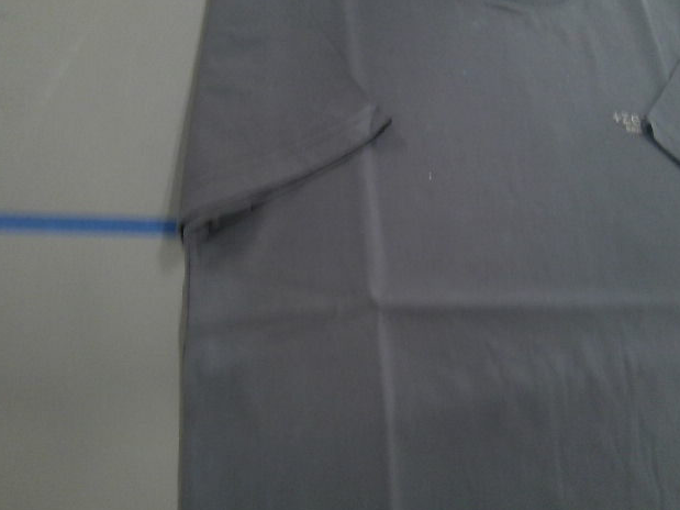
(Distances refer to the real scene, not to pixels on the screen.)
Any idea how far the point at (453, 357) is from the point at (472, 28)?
around 0.257 m
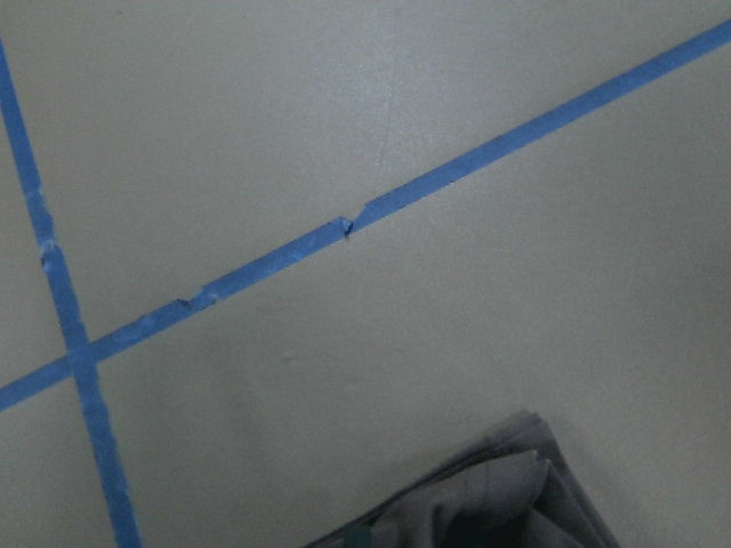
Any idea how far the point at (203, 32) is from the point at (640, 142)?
around 0.229 m
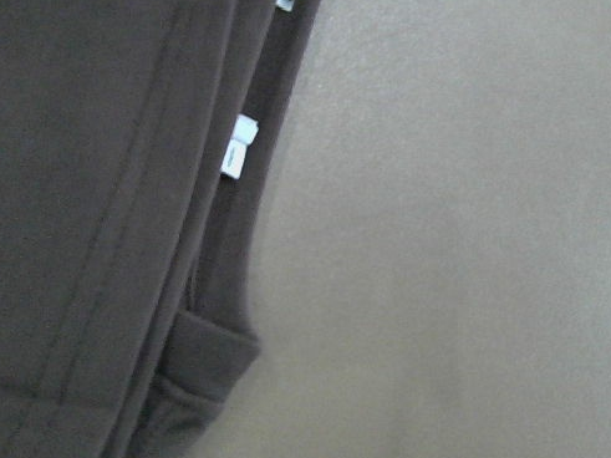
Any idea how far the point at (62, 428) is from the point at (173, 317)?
around 0.038 m
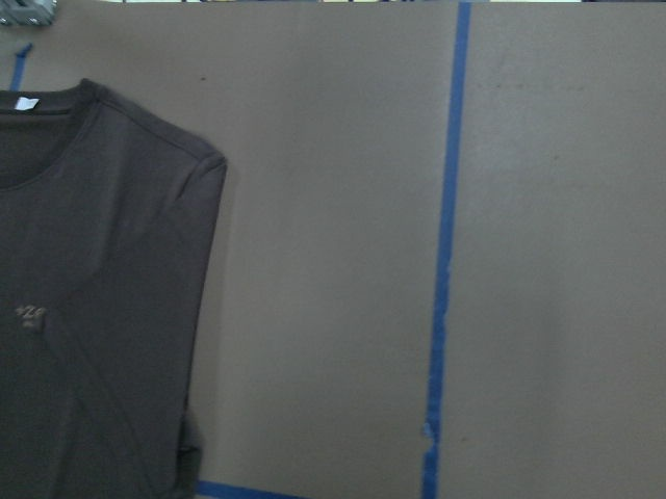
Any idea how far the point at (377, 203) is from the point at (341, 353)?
around 0.117 m
